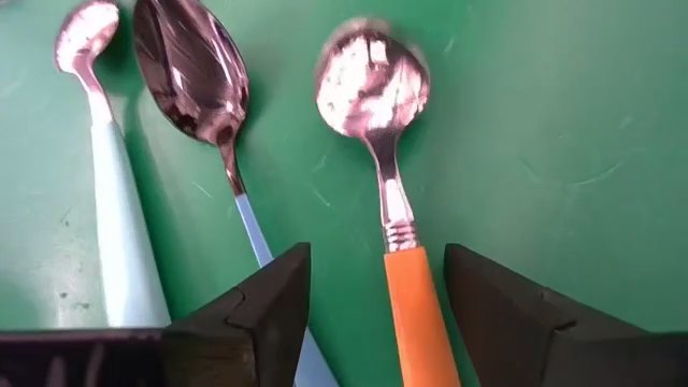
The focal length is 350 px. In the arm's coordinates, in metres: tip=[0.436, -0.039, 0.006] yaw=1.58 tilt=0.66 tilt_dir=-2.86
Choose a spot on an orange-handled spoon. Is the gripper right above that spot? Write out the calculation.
Orange-handled spoon: pixel (414, 312)
Spot straight below the gripper: (379, 257)
Gap right in the image ≈ 0.010 m
Gap up in the image ≈ -0.016 m
Image right, in the arm's axes = (cos(yaw), sin(yaw)) = (cos(1.58), sin(1.58)) = (-0.009, 1.000)
Image up, in the arm's axes = (-sin(yaw), cos(yaw)) = (-1.000, -0.009)
Move = gap right × image right + gap up × image up = 0.010 × (-0.009, 1.000) + (-0.016) × (-1.000, -0.009) = (0.016, 0.010) m
Target = tip + move = (0.436, -0.039) + (0.016, 0.010) = (0.452, -0.029) m
Distance to move = √(0.016² + 0.010²) = 0.019 m
Lined up (within 0.02 m)? 0.019 < 0.02, so yes
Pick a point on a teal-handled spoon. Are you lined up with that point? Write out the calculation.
Teal-handled spoon: pixel (92, 43)
Spot straight below the gripper: (379, 257)
Gap right in the image ≈ -0.134 m
Gap up in the image ≈ 0.105 m
Image right, in the arm's axes = (cos(yaw), sin(yaw)) = (cos(1.58), sin(1.58)) = (-0.009, 1.000)
Image up, in the arm's axes = (-sin(yaw), cos(yaw)) = (-1.000, -0.009)
Move = gap right × image right + gap up × image up = -0.134 × (-0.009, 1.000) + 0.105 × (-1.000, -0.009) = (-0.104, -0.135) m
Target = tip + move = (0.436, -0.039) + (-0.104, -0.135) = (0.332, -0.174) m
Distance to move = √((-0.104)² + (-0.135)²) = 0.170 m
Lined up (within 0.02 m)? 0.170 ≥ 0.02, so no
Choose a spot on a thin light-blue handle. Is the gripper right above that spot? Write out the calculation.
Thin light-blue handle: pixel (254, 229)
Spot straight below the gripper: (379, 257)
Gap right in the image ≈ -0.046 m
Gap up in the image ≈ 0.012 m
Image right, in the arm's axes = (cos(yaw), sin(yaw)) = (cos(1.58), sin(1.58)) = (-0.009, 1.000)
Image up, in the arm's axes = (-sin(yaw), cos(yaw)) = (-1.000, -0.009)
Move = gap right × image right + gap up × image up = -0.046 × (-0.009, 1.000) + 0.012 × (-1.000, -0.009) = (-0.012, -0.046) m
Target = tip + move = (0.436, -0.039) + (-0.012, -0.046) = (0.424, -0.085) m
Distance to move = √((-0.012)² + (-0.046)²) = 0.048 m
Lined up (within 0.02 m)? 0.048 ≥ 0.02, so no
